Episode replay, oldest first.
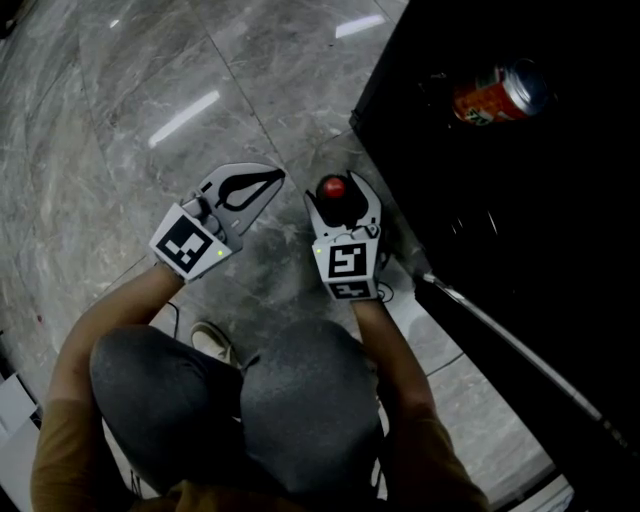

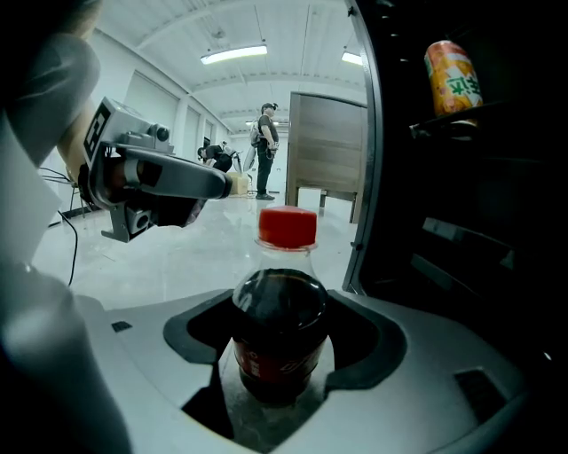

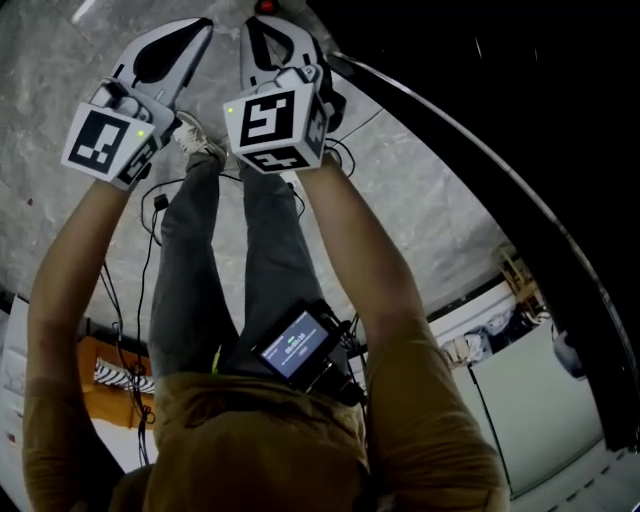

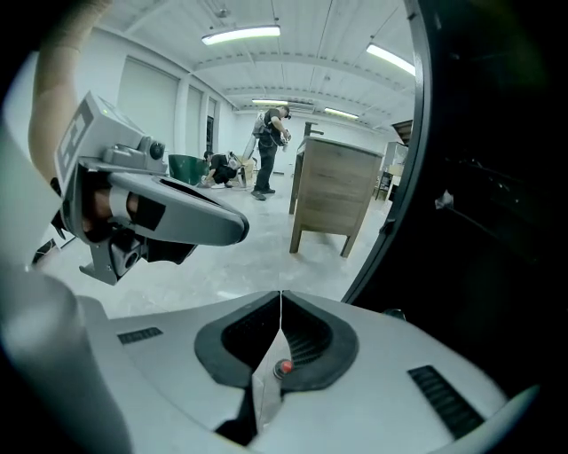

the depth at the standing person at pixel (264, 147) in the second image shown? Somewhere near 1.98 meters.
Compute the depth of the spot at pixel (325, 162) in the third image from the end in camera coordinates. It's about 0.69 meters away.
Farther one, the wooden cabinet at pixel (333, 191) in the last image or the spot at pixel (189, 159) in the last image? The spot at pixel (189, 159) in the last image is more distant.
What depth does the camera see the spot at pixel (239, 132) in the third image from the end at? The camera is 5.21 meters from the spot at pixel (239, 132) in the third image from the end.
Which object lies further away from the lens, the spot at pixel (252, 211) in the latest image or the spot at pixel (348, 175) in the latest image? It's the spot at pixel (252, 211) in the latest image.
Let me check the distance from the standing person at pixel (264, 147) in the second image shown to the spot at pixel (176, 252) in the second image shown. Roughly 2.12 meters.
